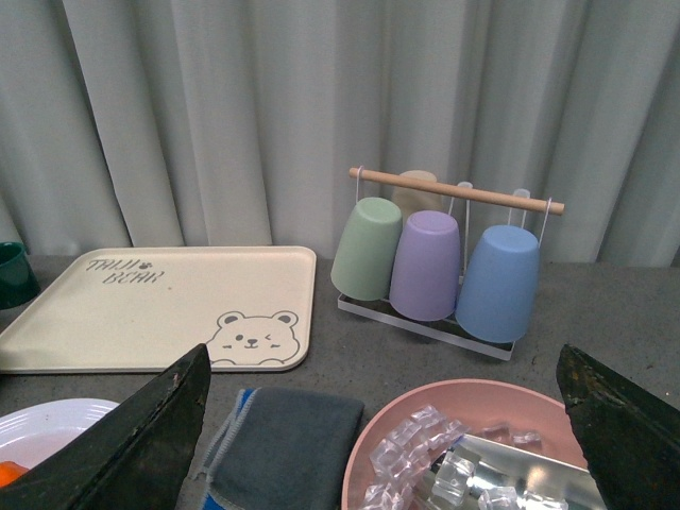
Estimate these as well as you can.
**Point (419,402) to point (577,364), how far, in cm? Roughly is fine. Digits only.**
25

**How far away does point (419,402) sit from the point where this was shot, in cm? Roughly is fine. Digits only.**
33

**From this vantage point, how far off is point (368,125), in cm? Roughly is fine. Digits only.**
60

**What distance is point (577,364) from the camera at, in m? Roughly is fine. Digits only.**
0.09

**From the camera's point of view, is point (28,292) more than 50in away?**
Nope

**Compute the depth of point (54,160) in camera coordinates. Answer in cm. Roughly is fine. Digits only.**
62

